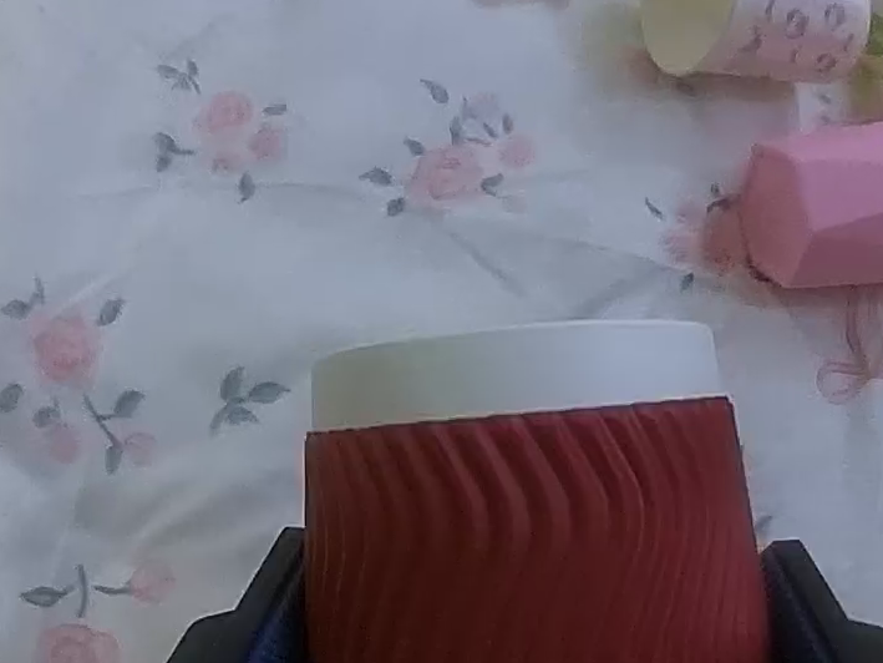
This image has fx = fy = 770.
Which item is narrower across in real life, the pink cup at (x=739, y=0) or the white lid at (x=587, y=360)?
The white lid
The pink cup stays where it is. Does the white lid need to be moved left or right to reach it?
Right
quick depth q: does the pink cup need to go farther from the cam or closer to the cam to get to the white lid?
Closer
On screen, must the white lid move down or up to reach the pink cup?
Up
